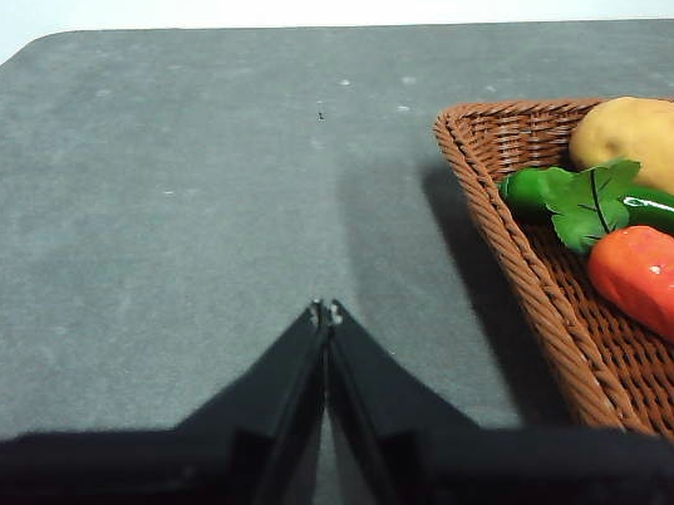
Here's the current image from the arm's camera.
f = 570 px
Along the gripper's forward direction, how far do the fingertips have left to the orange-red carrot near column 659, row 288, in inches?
Roughly 4.3 in ahead of the tips.

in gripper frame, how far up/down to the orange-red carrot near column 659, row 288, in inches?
Move 2.0 in down.

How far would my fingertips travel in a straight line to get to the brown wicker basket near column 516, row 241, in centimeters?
14.4 cm in a straight line.

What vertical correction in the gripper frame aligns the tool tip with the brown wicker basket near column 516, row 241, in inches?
It's 1.2 in down in the gripper's frame.

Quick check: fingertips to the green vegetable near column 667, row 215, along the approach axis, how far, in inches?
6.9 in along the approach axis.

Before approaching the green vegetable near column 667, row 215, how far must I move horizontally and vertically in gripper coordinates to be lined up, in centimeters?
Move 18.6 cm to the right and 4.4 cm down.

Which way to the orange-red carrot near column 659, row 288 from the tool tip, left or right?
Looks like right.

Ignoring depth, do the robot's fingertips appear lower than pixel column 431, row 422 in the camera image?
No.

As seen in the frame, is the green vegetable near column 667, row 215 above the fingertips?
Yes.

